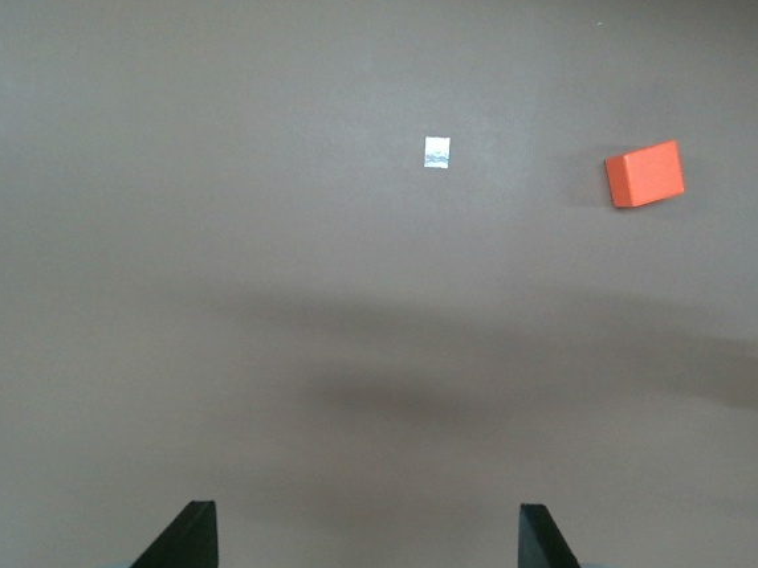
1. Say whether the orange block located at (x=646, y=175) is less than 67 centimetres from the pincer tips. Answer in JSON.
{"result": true}
